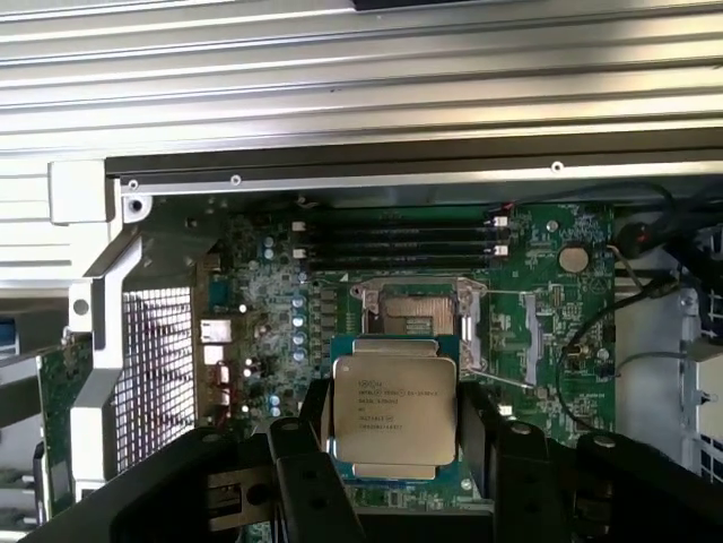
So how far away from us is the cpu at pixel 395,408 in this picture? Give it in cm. 13.8 cm
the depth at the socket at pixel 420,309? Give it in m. 0.333 m
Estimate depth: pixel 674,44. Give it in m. 0.332 m
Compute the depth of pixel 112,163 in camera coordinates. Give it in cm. 20.5 cm
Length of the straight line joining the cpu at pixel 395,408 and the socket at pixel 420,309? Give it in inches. 7.8 in
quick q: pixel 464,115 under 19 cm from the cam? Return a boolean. False
